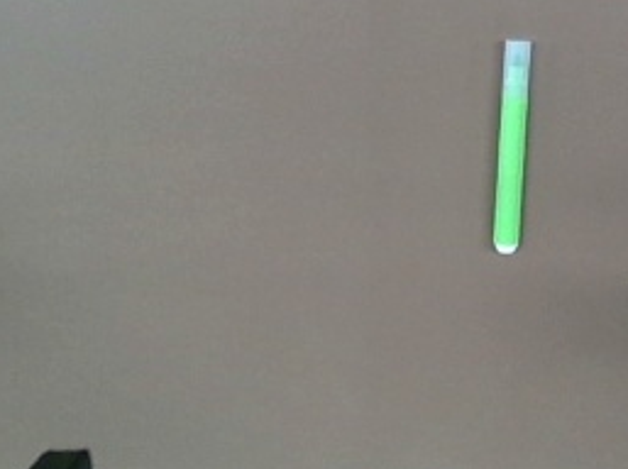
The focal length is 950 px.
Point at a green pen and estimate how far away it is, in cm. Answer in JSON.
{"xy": [519, 50], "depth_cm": 57.4}
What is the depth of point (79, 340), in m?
0.61
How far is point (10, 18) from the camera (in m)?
0.57
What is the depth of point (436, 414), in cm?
62.1
